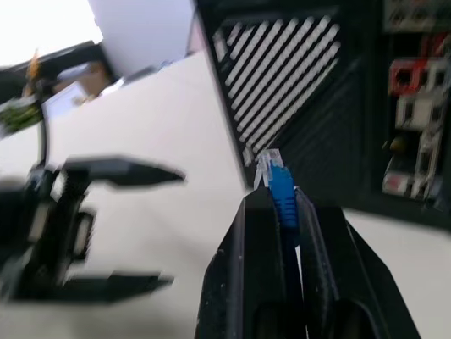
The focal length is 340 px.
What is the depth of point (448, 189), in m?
0.228
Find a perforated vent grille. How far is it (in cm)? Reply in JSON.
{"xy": [274, 62], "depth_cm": 23.0}
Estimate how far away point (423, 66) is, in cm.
18.9
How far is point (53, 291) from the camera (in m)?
0.190
